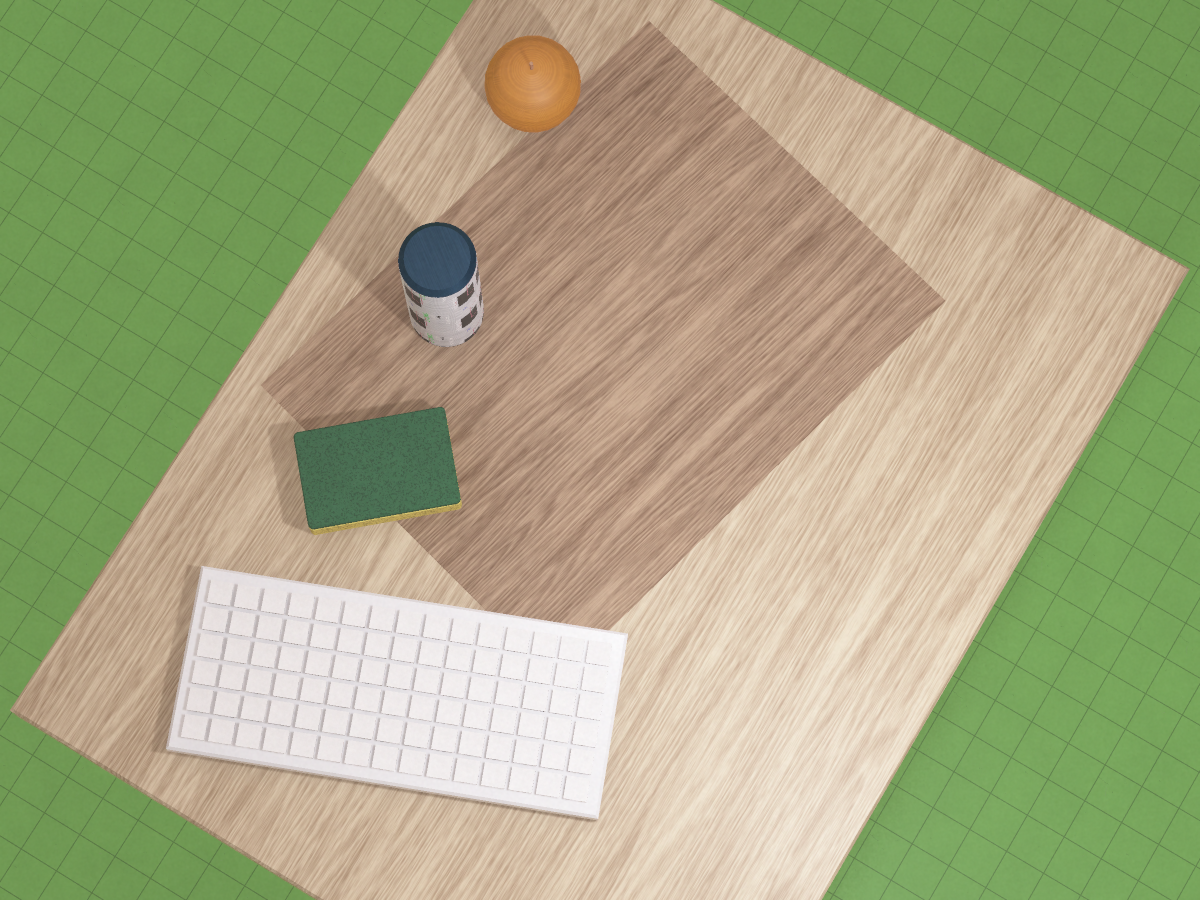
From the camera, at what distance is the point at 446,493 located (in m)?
2.17

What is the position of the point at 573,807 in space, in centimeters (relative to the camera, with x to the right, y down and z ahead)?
(-1.8, 24.4, 212.9)

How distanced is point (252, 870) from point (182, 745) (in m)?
0.80

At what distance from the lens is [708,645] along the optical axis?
7.117ft

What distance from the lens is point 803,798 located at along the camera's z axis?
2.14 m

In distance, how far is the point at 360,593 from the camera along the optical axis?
216.4 centimetres

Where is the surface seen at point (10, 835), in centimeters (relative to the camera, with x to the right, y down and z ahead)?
(-55.3, 36.2, 292.2)

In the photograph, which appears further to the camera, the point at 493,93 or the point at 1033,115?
the point at 1033,115

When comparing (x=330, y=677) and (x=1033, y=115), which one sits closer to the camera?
(x=330, y=677)

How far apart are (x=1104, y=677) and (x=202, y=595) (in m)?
1.10

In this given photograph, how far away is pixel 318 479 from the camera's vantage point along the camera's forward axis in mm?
2171

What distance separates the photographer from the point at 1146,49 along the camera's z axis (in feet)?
10.18

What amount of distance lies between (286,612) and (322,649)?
0.120 feet

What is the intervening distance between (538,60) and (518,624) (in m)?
0.40

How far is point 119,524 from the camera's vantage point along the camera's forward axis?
2.99m

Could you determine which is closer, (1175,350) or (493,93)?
(493,93)

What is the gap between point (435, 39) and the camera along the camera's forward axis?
3106 mm
